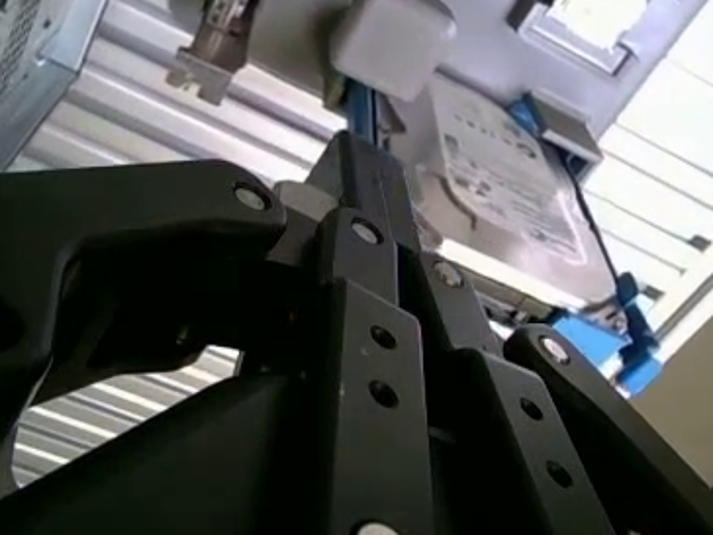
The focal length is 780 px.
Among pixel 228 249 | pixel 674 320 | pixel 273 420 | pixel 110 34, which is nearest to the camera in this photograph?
pixel 273 420

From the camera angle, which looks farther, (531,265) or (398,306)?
(531,265)

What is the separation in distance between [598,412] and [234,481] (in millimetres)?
56

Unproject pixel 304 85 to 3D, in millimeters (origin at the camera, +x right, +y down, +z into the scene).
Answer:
(-25, -88, 369)

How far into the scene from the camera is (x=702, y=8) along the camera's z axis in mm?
348

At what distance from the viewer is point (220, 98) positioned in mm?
242

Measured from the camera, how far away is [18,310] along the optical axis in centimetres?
7.2

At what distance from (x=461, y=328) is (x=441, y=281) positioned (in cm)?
1.2

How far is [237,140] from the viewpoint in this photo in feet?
1.281

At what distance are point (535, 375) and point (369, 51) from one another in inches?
5.33

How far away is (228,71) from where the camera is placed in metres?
0.239

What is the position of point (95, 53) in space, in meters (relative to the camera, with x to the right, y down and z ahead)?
(-0.126, -0.102, 0.360)

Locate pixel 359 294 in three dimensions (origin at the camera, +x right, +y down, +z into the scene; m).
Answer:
(0.000, 0.003, 0.098)

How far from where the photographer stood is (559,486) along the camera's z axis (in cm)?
8.3

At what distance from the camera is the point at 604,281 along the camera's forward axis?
283 mm

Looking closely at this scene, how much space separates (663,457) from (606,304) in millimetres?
178

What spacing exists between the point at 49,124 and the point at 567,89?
25.7 centimetres

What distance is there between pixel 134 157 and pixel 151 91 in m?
0.040

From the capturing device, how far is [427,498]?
0.238 ft

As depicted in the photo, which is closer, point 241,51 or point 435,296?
point 435,296

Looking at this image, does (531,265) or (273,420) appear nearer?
(273,420)

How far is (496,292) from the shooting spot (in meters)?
0.256

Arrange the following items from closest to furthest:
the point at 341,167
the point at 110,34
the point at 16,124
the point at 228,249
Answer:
1. the point at 228,249
2. the point at 341,167
3. the point at 16,124
4. the point at 110,34
